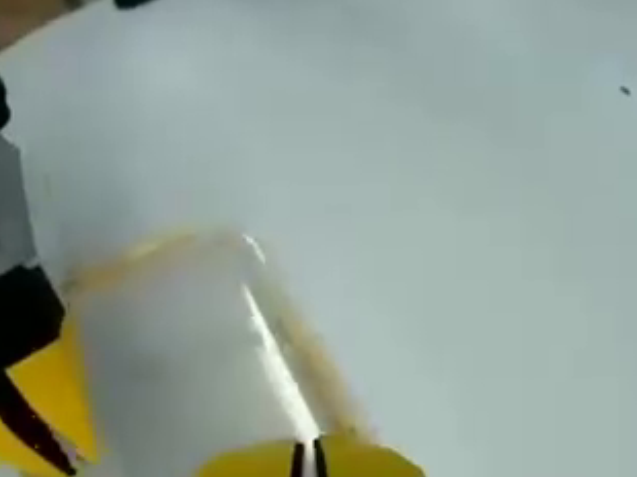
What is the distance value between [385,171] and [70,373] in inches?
8.94

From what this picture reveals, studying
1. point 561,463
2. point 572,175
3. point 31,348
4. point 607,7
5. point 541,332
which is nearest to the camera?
point 31,348

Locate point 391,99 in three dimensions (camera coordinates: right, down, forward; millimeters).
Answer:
(57, -107, 320)

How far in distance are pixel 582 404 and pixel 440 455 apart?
0.284 feet

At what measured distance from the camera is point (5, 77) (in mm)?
407

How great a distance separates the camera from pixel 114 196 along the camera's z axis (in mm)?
288

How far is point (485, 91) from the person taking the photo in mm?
322

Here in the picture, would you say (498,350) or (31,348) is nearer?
(31,348)

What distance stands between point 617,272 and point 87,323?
0.34m

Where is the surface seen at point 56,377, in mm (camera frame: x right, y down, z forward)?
(-74, 40, 103)

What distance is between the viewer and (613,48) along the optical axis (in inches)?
14.30

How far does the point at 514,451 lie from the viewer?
0.616ft

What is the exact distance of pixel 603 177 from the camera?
27.2 cm

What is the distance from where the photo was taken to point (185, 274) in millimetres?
252

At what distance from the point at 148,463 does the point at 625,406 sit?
0.27 m

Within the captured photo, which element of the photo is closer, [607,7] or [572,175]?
[572,175]

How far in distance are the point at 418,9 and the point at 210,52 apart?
215 mm

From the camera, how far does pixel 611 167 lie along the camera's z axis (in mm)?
277

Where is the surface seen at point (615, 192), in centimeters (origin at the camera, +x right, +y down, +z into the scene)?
(21.9, -3.3, 26.5)

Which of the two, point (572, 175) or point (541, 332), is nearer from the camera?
point (541, 332)

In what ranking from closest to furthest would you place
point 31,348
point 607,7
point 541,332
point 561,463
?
point 31,348 < point 561,463 < point 541,332 < point 607,7

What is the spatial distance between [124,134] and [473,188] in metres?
0.27

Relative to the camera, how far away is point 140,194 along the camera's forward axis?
28.7cm
